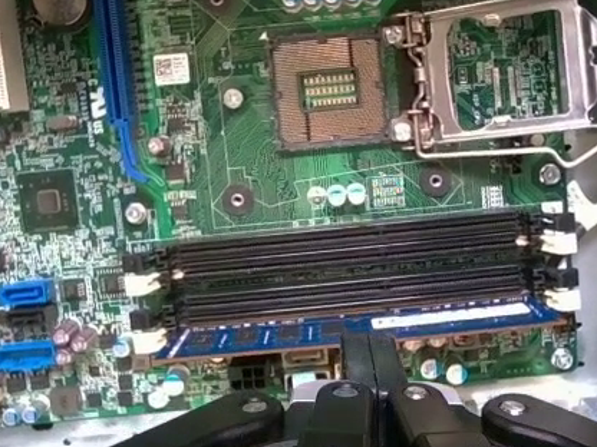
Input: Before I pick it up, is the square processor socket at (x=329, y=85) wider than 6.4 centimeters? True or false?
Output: False
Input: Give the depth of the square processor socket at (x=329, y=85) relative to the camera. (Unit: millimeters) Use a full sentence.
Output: The estimated depth of the square processor socket at (x=329, y=85) from the camera is 212 millimeters.
